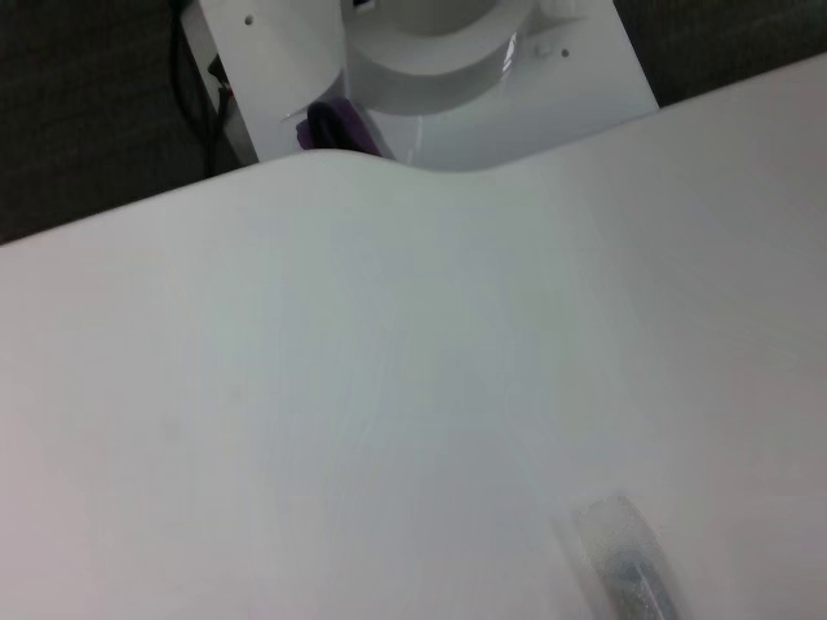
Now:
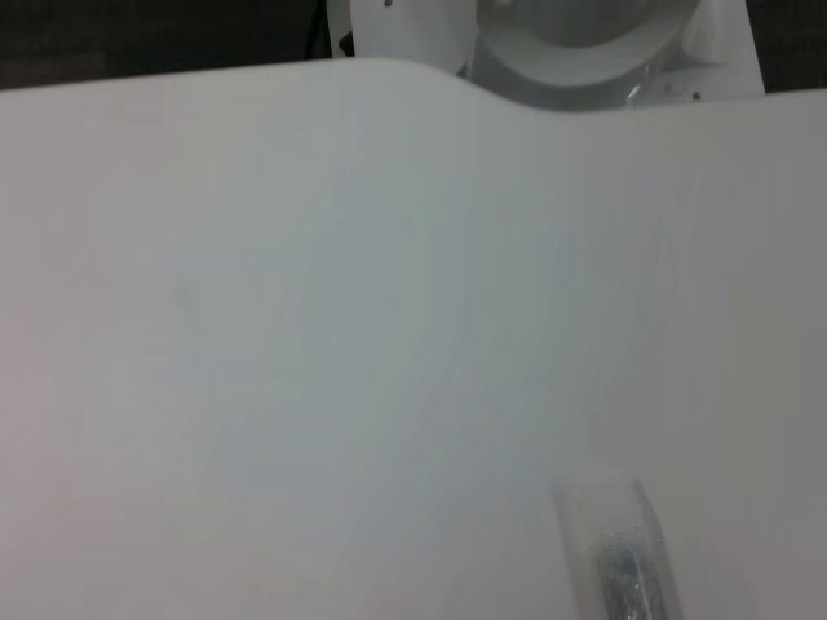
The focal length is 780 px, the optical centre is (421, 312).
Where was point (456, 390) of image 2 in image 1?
[444, 454]
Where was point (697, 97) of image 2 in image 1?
[566, 54]
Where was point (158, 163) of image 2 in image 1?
[107, 306]
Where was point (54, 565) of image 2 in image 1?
out of view
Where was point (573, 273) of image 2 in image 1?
[522, 319]
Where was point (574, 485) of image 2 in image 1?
[568, 512]
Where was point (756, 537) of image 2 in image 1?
[733, 518]
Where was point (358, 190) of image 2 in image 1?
[308, 287]
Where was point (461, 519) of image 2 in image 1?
[477, 571]
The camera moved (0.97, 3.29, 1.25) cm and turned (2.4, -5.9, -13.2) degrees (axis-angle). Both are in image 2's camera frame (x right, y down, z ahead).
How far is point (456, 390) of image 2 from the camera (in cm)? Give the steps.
Same point in image 1: (444, 454)
Lens distortion: small
Corrected for the turn = (444, 454) rotated by (-2.4, 5.9, 13.2) degrees = (487, 500)
Parallax in y = 500 - 390 = 110 px
Pixels from centre = 500 - 312 = 188 px
Depth = (focal length * move down - pixels from centre * move ahead) / parallax = (780 * 3.29 - 188 * 1.25) / 110 = (2566.2 - 235) / 110 = 2331.2 / 110 = 21.2 cm
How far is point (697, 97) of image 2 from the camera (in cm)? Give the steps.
Same point in image 1: (566, 54)
Lens distortion: small
Corrected for the turn = (566, 54) rotated by (-2.4, 5.9, 13.2) degrees = (701, 132)
Parallax in y = 132 - 97 = 35 px
Pixels from centre = 132 - 312 = -180 px
Depth = (focal length * move down - pixels from centre * move ahead) / parallax = (780 * 3.29 - (-180) * 1.25) / 35 = (2566.2 - (-225)) / 35 = 2791.2 / 35 = 79.7 cm
